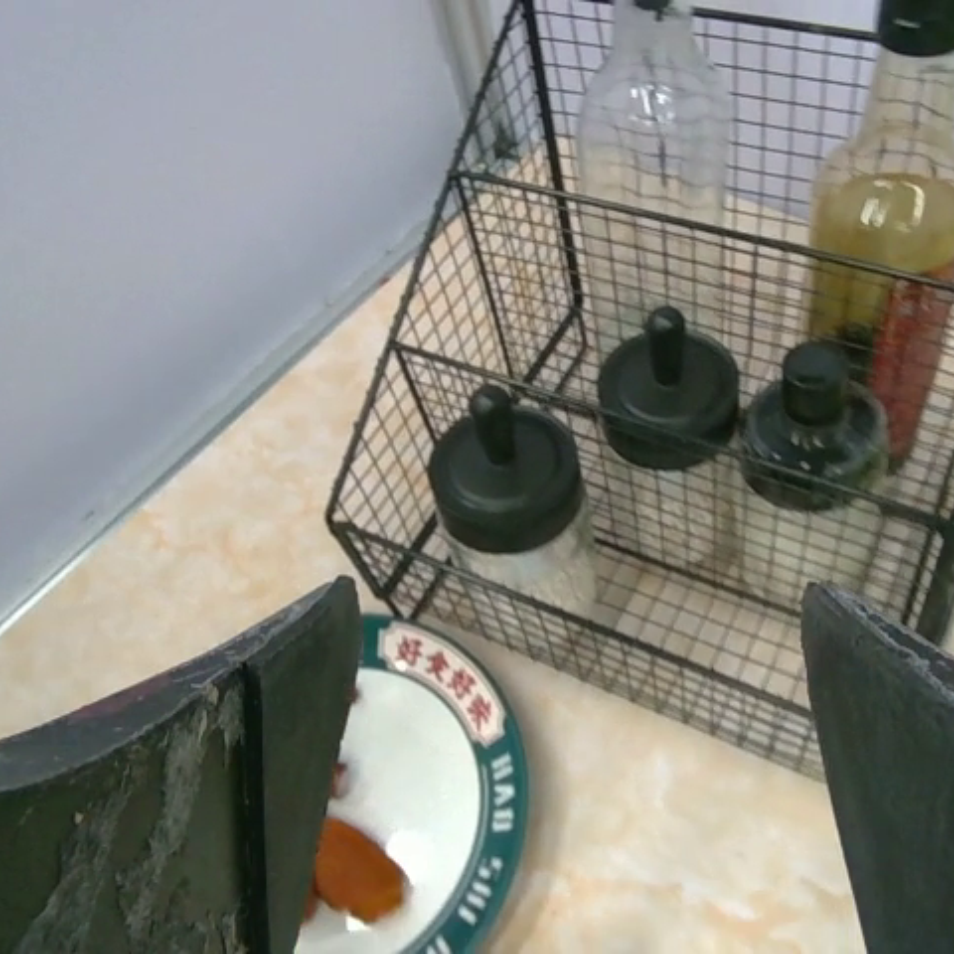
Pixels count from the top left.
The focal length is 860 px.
(1) If a crop mistakenly cut the shaker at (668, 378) out of the photo, which half was kept, left or right? Return JSON.
Solution: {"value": "left"}
(2) Hit the basket at (680, 660) from its right side, as seen in the image: would it move toward the picture's middle? Return JSON.
Solution: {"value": "yes"}
(3) Gust hitting the shaker on its centre-facing side: would it move right or left in the photo? Return JSON.
Solution: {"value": "right"}
